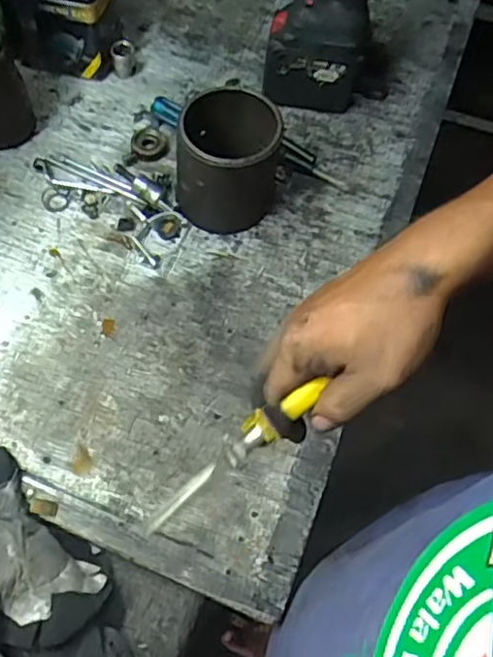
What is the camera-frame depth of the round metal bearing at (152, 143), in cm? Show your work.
Edges: (129, 143), (170, 143)
Actual span across the view ≈ 5.2 cm
Apparent span = 170 − 129 = 41 px
Focal length ≈ 620 px
Distance = focal length × actual span / apparent span = 620 × 5.2 / 41 = 78.6 cm
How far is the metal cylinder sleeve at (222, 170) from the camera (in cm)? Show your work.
Edges: (228, 87), (228, 234)
Actual span across the view ≈ 16.6 cm
Apparent span = 234 − 87 = 147 px
Distance = focal length × actual span / apparent span = 620 × 16.6 / 147 = 70.0 cm
